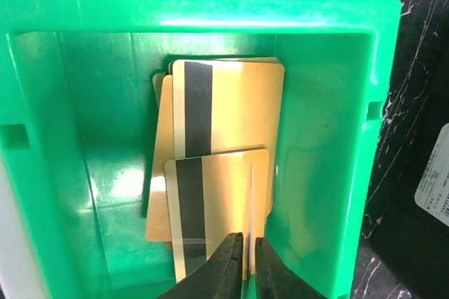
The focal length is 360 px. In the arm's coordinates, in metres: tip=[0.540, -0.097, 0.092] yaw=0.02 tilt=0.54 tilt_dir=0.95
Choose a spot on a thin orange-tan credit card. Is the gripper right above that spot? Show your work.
Thin orange-tan credit card: at (216, 183)
Going straight down, the gripper lands at: (219, 199)
Error right in the image ≈ -0.001 m
Error up in the image ≈ 0.009 m
Image right, in the arm's axes = (cos(yaw), sin(yaw)) = (cos(0.02), sin(0.02)) = (1.000, 0.020)
Image up, in the arm's axes = (-sin(yaw), cos(yaw)) = (-0.020, 1.000)
Move = error right · image right + error up · image up = -0.001 · (1.000, 0.020) + 0.009 · (-0.020, 1.000) = (-0.001, 0.009) m
Target = tip + move = (0.540, -0.097) + (-0.001, 0.009) = (0.539, -0.088) m
Distance to move = √((-0.001)² + 0.009²) = 0.009 m
Lined up (within 0.02 m)? 0.009 < 0.02, so yes
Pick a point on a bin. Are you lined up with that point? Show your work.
Bin: at (66, 56)
Going straight down, the gripper lands at: (219, 199)
Error right in the image ≈ -0.060 m
Error up in the image ≈ 0.071 m
Image right, in the arm's axes = (cos(yaw), sin(yaw)) = (cos(0.02), sin(0.02)) = (1.000, 0.020)
Image up, in the arm's axes = (-sin(yaw), cos(yaw)) = (-0.020, 1.000)
Move = error right · image right + error up · image up = -0.060 · (1.000, 0.020) + 0.071 · (-0.020, 1.000) = (-0.061, 0.070) m
Target = tip + move = (0.540, -0.097) + (-0.061, 0.070) = (0.479, -0.027) m
Distance to move = √((-0.061)² + 0.070²) = 0.093 m
Lined up (within 0.02 m)? 0.093 ≥ 0.02, so no
